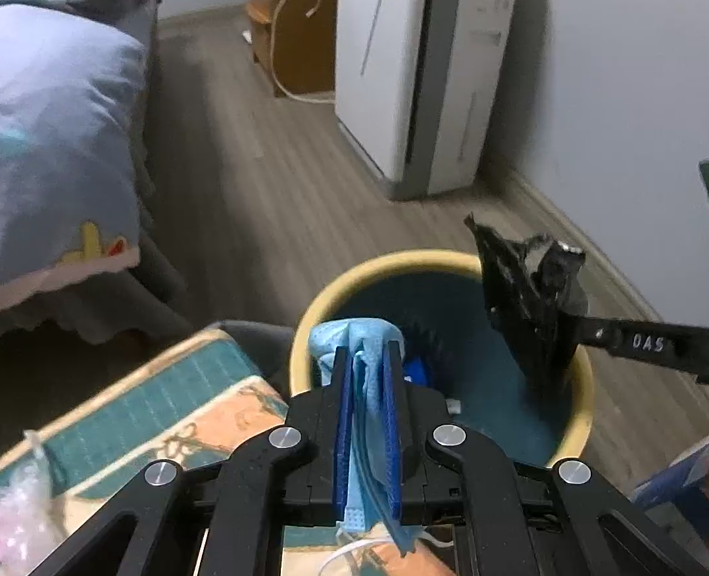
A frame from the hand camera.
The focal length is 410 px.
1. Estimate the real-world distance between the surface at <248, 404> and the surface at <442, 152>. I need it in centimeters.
~70.0 cm
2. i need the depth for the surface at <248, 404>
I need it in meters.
~0.320 m
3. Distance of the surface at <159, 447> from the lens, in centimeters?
~29.0 cm
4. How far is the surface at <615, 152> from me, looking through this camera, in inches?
~23.2 in
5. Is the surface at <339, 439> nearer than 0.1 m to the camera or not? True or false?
true
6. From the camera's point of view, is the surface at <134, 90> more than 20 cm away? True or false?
true
